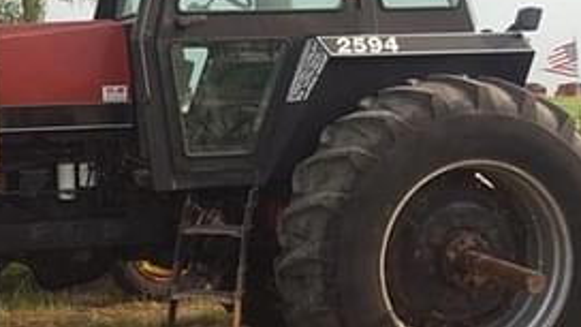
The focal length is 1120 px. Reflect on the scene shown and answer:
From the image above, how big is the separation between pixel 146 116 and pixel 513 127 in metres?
1.65

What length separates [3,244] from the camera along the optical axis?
521 centimetres

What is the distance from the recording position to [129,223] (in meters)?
5.44

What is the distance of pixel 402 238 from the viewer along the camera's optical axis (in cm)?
523

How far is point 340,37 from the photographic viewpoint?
526 centimetres

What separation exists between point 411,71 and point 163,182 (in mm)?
1317

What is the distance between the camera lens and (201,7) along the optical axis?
16.9 feet

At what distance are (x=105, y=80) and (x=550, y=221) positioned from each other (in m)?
2.17

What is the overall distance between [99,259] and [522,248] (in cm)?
206

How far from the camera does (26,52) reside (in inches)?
198

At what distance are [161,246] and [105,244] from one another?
11.6 inches

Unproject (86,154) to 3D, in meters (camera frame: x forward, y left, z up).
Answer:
(5.36, 0.99, 0.04)

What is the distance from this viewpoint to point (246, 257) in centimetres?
543

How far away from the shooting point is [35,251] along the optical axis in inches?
209

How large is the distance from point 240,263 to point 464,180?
3.73ft

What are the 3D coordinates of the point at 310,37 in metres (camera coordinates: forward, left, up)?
(5.23, -0.09, 0.59)

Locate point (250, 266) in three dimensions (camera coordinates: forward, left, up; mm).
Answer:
(5761, 204, -522)

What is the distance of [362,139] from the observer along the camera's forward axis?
193 inches
